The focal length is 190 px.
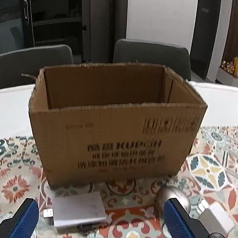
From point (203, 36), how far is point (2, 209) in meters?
3.522

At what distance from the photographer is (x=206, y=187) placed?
297mm

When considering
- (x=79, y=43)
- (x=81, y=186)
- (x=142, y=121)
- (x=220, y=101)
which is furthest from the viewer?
(x=79, y=43)

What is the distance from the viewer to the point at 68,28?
2.860 m

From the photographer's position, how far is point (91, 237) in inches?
7.52

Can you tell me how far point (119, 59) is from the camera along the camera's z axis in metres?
0.801

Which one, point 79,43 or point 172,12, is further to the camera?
point 79,43

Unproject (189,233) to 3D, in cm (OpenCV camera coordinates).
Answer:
(3.6, 5.3, 7.3)

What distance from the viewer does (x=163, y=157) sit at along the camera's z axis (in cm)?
27.5

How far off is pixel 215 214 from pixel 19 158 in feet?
1.156

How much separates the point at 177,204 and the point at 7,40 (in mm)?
1631

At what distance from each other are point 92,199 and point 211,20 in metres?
3.310

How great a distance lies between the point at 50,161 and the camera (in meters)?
0.234

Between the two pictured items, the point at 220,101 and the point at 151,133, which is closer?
the point at 151,133

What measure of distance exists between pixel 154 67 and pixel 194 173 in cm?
21.2

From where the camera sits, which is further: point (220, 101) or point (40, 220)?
point (220, 101)

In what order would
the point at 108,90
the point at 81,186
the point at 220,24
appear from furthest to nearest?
the point at 220,24 > the point at 108,90 > the point at 81,186

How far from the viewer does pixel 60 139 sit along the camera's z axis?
0.704 ft

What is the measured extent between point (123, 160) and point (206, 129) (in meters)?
0.296

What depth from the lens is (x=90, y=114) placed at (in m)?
0.202

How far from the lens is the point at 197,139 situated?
16.10 inches

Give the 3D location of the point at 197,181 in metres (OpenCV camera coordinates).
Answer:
(0.148, 0.110, 0.307)

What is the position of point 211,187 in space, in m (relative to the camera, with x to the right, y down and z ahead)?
(0.178, 0.119, 0.298)
